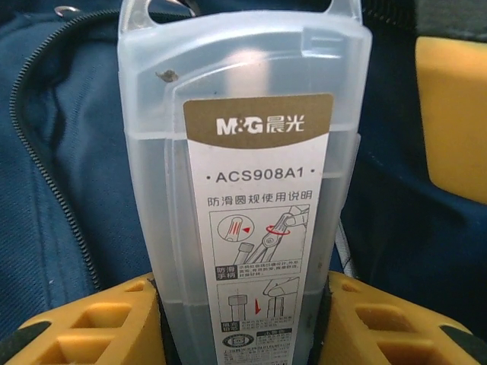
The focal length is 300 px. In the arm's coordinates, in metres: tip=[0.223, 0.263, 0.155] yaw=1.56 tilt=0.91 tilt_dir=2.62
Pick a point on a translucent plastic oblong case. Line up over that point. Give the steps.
Translucent plastic oblong case: pixel (243, 152)
Where the gripper would land: (247, 294)
Gap right in the image ≈ -0.023 m
Gap up in the image ≈ 0.030 m
Image right, in the arm's axes = (cos(yaw), sin(yaw)) = (cos(1.56), sin(1.56)) = (0.011, 1.000)
Image up, in the arm's axes = (-sin(yaw), cos(yaw)) = (-1.000, 0.011)
Move = gap right × image right + gap up × image up = -0.023 × (0.011, 1.000) + 0.030 × (-1.000, 0.011) = (-0.030, -0.023) m
Goal = tip + move = (0.223, 0.263) + (-0.030, -0.023) = (0.193, 0.240) m
Length of the move = √((-0.030)² + (-0.023)²) = 0.038 m
Lined up to begin with (within 0.02 m)? 0.038 ≥ 0.02, so no
